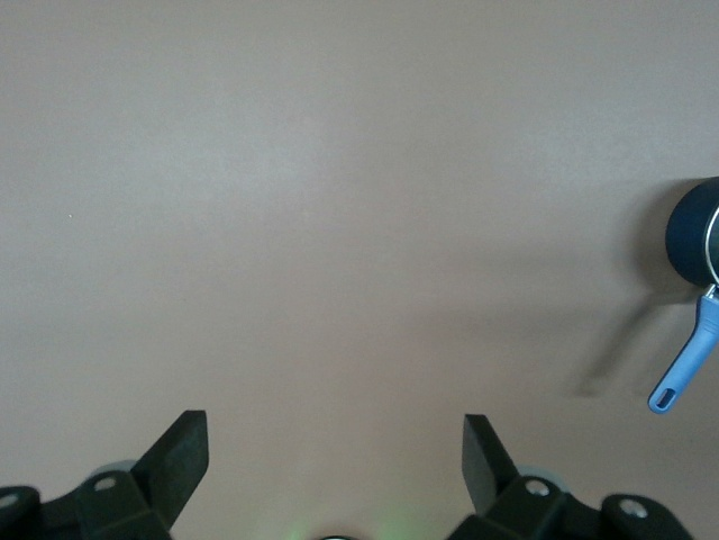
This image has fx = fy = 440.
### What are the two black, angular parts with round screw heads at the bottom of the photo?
They are the fingers of the gripper that the camera is mounted on.

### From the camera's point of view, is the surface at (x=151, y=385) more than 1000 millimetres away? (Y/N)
N

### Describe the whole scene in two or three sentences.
The photo looks onto a plain, pale greyish-beige surface that is mostly empty. A dark, round pot-like item with a blue handle is partly cut off at the right edge and casts a soft shadow. Two black gripper fingers reach in from the bottom corners.

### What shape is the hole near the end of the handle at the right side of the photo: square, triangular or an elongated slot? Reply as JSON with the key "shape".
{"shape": "elongated slot"}

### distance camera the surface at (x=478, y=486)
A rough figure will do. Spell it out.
one hundred thirty-seven millimetres

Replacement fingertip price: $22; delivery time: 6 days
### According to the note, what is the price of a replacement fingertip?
A replacement fingertip costs $22.

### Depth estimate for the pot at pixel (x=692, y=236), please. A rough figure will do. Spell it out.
five hundred fifty-five millimetres

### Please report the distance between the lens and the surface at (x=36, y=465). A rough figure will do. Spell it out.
seven hundred six millimetres

